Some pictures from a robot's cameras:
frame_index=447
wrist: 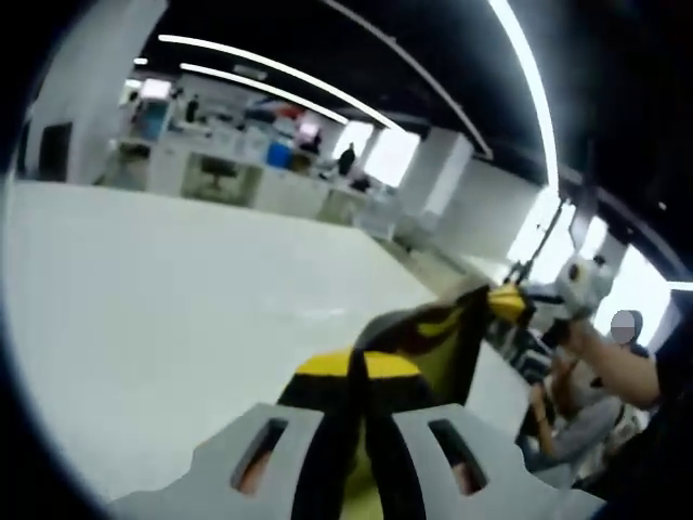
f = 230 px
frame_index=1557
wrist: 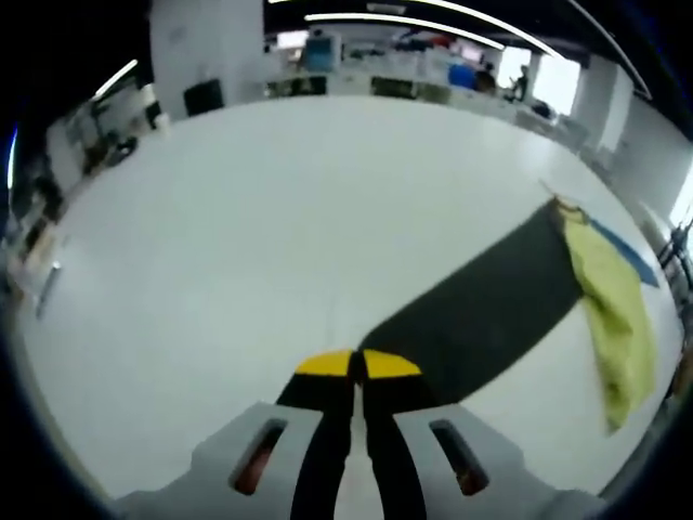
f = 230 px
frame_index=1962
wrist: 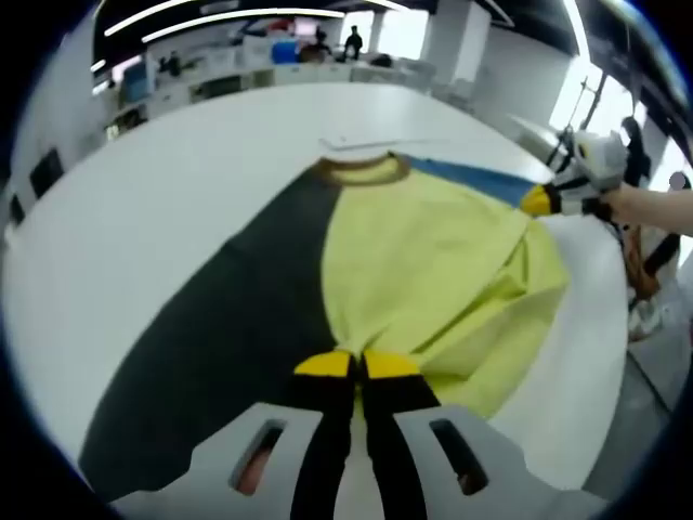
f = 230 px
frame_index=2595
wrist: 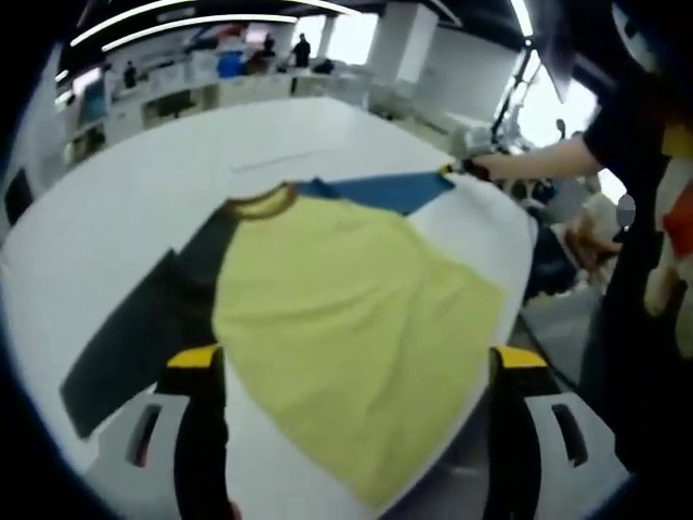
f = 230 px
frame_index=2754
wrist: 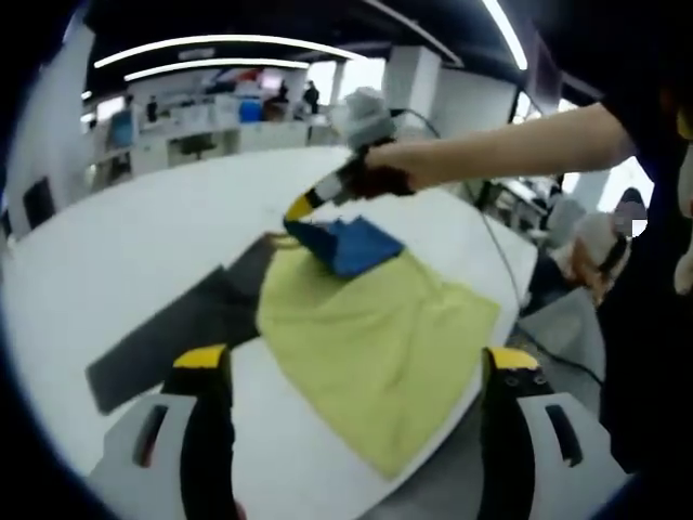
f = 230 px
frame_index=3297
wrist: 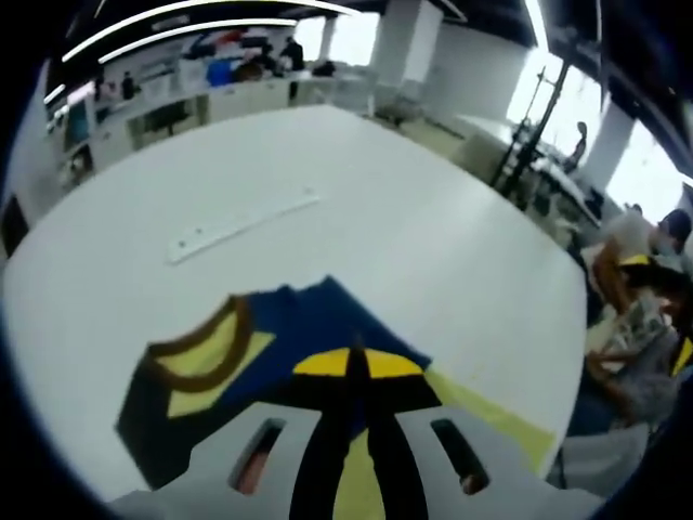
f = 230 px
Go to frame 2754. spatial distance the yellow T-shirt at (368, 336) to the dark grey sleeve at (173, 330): 0.29 m
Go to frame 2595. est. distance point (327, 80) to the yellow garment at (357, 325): 2.51 m
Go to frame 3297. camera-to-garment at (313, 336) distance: 0.22 m
